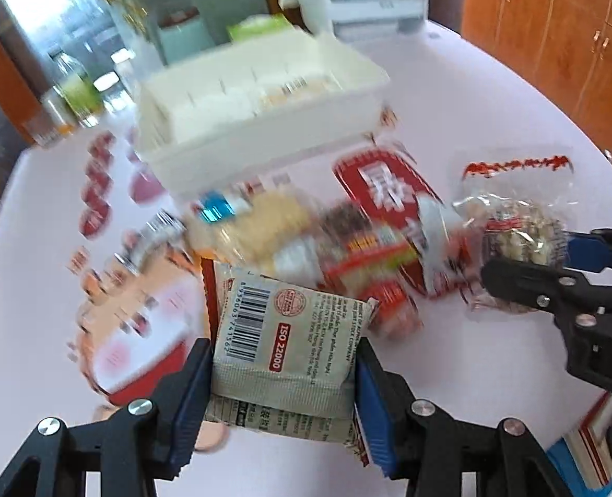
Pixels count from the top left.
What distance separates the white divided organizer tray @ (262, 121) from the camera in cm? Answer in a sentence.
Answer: Measured from the camera, the white divided organizer tray @ (262, 121) is 32.6 cm away.
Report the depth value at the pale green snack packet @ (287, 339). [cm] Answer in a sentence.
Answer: The pale green snack packet @ (287, 339) appears at a camera distance of 10.0 cm.
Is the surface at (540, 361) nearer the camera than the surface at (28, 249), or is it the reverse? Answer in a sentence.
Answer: Of the surface at (540, 361) and the surface at (28, 249), the one in front from the camera's view is the surface at (540, 361).
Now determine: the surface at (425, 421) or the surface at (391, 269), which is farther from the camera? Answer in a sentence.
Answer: Between the surface at (425, 421) and the surface at (391, 269), the object deeper in the scene is the surface at (391, 269).
